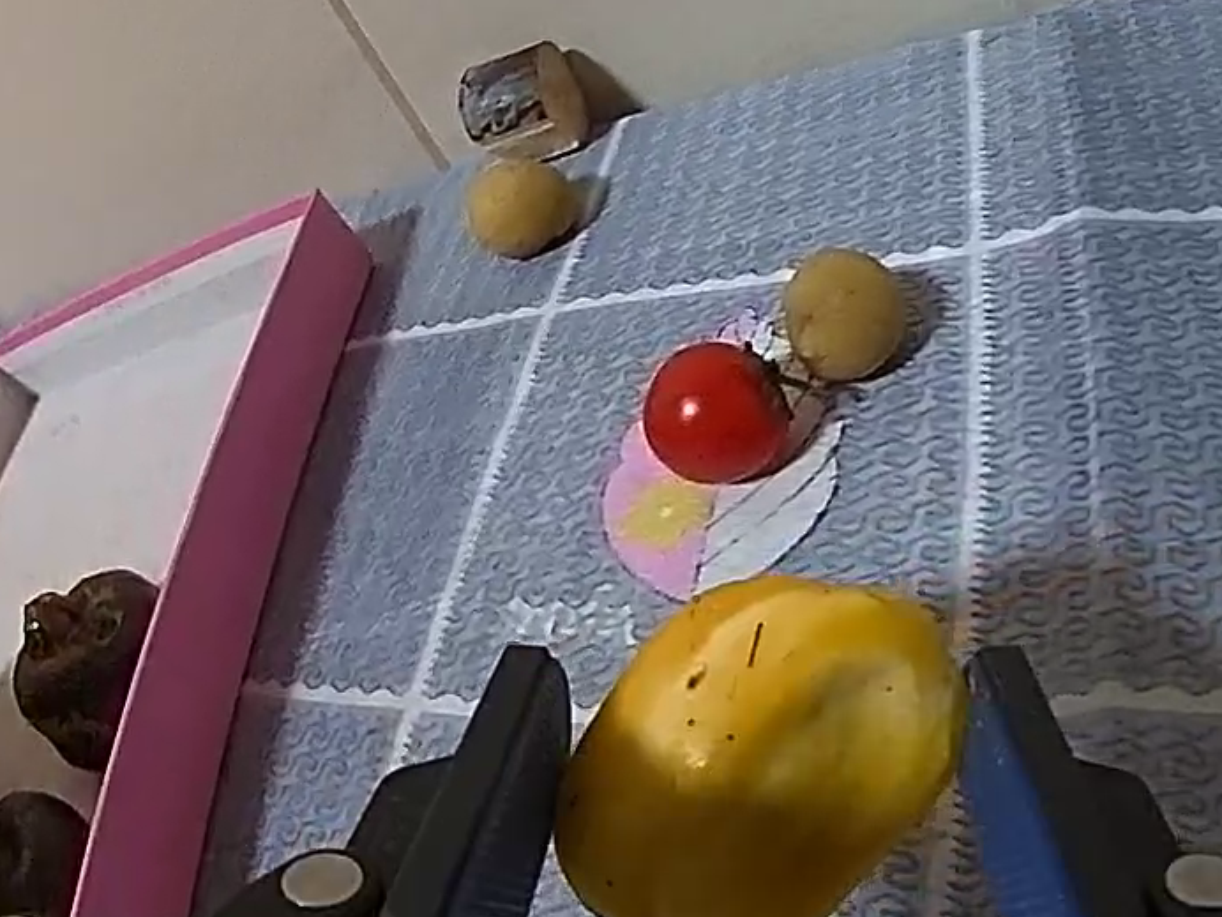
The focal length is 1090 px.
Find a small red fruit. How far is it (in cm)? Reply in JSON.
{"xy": [717, 412], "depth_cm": 19.4}
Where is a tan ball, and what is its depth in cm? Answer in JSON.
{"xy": [846, 308], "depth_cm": 20.0}
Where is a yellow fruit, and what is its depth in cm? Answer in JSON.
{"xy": [777, 739], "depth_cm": 9.9}
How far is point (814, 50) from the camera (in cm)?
30.1
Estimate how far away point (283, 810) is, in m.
0.19
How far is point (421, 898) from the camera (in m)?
0.07
